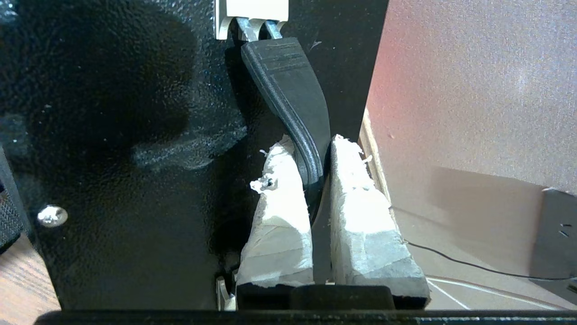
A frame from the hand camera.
Measured from the camera, the farther of pixel (374, 264) and pixel (558, 252) is pixel (558, 252).
From the viewpoint of this photo, pixel (385, 267) is 7.7 centimeters away.
The vector from pixel (489, 260) to pixel (374, 264) has a length of 47.4 centimeters.
Measured point to point, pixel (506, 14) and pixel (385, 267) are 27.2 centimeters apart.
